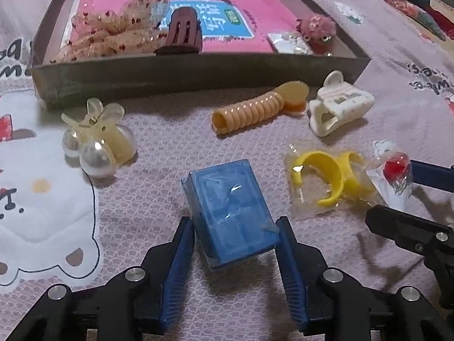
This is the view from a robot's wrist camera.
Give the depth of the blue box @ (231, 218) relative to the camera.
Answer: 10.6 centimeters.
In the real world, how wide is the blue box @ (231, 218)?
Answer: 3.2 centimeters.
